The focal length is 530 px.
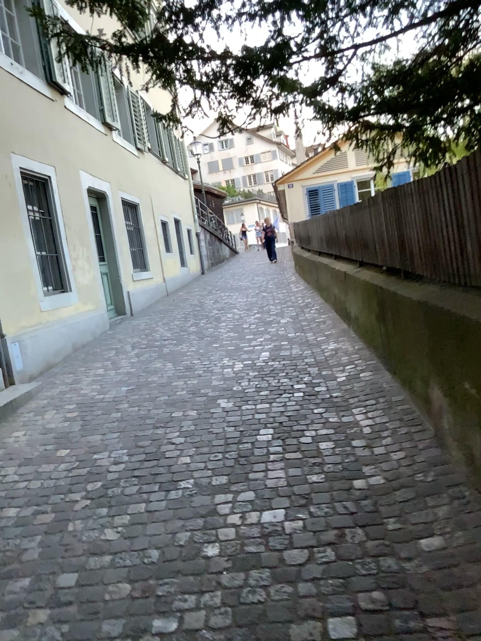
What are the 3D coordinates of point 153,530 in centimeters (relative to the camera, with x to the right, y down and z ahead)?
(-40, 100, 244)

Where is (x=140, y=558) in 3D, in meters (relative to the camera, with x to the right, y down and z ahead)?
(-0.42, 1.03, 2.24)

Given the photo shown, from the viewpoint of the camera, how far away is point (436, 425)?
2.86 metres

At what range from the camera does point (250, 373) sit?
4.82 meters

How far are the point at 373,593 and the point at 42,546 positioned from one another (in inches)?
57.5

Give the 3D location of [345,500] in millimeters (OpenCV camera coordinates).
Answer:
(497, 875, 2494)

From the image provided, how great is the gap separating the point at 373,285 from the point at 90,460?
2.49 m

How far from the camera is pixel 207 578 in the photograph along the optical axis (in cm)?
206

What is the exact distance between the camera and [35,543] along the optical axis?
2439 mm

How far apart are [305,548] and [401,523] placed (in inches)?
16.6

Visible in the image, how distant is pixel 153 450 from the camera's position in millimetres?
3340

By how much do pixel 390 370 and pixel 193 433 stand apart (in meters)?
1.59

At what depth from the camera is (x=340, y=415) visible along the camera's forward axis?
3.52 metres

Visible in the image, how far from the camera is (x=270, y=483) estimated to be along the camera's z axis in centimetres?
276

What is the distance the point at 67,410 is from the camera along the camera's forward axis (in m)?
4.31

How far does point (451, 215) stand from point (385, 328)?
4.93ft

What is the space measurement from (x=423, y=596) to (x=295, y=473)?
1060 millimetres

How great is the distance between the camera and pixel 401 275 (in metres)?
3.80
